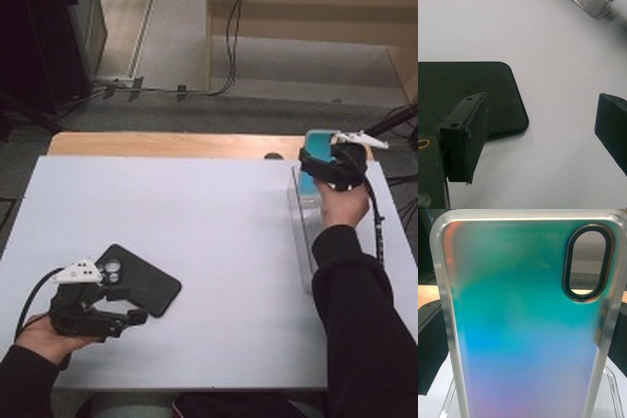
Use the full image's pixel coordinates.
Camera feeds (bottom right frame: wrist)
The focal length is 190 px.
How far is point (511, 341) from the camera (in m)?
0.093
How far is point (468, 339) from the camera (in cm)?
9.3
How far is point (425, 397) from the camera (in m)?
0.191
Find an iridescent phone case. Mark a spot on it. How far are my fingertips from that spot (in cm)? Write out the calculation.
Where the fingertips would meet: pixel (524, 324), depth ≈ 11.2 cm
Iridescent phone case: pixel (522, 330), depth ≈ 9.0 cm
Forward = object depth - fingertip depth = 9.0 - 11.2 = -2.2 cm
Right of the fingertips ≈ -0.3 cm
Down from the fingertips ≈ 0.2 cm
Straight-line distance = √(forward² + right² + down²) = √((-2.2)² + (-0.3)² + 0.2²) = 2.2 cm
